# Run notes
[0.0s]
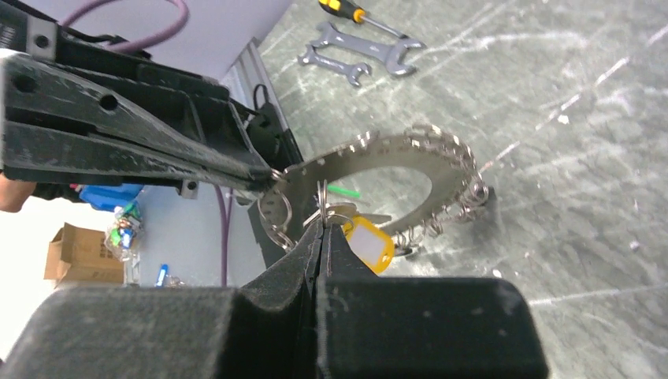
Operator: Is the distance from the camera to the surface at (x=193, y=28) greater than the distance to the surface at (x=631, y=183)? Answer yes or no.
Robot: yes
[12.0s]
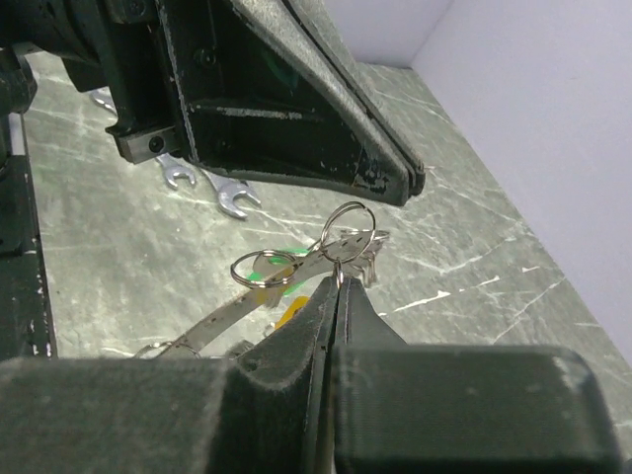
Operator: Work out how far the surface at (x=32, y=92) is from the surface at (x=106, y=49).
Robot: It comes to 288 mm.
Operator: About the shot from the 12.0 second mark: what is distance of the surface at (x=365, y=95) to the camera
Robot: Roughly 133 mm from the viewpoint.
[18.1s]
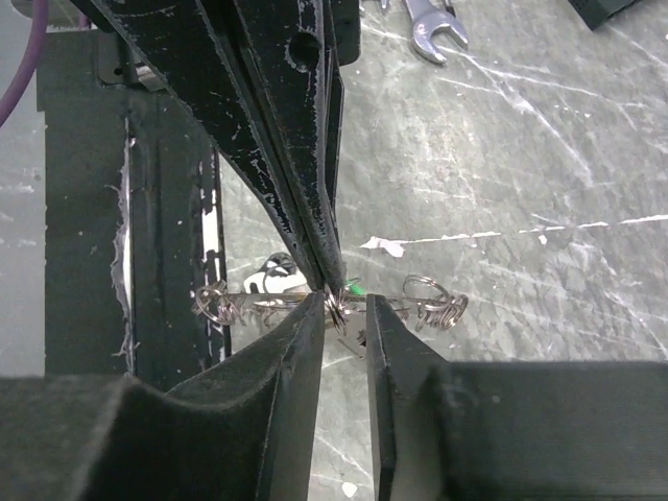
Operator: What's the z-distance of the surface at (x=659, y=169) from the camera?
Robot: It's about 386 mm away.
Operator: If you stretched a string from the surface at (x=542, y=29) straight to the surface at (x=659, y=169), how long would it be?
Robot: It's about 166 mm.
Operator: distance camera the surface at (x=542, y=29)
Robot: Roughly 405 mm.
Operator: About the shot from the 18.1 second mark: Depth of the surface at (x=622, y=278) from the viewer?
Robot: Maybe 362 mm.
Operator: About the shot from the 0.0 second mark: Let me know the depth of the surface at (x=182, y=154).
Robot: The surface at (x=182, y=154) sits about 154 mm away.
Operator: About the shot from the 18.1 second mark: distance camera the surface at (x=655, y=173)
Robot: Depth: 385 mm.
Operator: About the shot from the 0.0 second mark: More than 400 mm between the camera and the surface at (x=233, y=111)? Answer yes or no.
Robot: no
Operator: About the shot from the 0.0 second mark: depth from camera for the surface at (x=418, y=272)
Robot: Approximately 334 mm.
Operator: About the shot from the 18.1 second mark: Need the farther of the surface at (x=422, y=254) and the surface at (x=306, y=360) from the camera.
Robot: Looks like the surface at (x=422, y=254).
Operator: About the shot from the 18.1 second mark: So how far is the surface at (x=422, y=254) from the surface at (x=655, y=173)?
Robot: Roughly 232 mm.
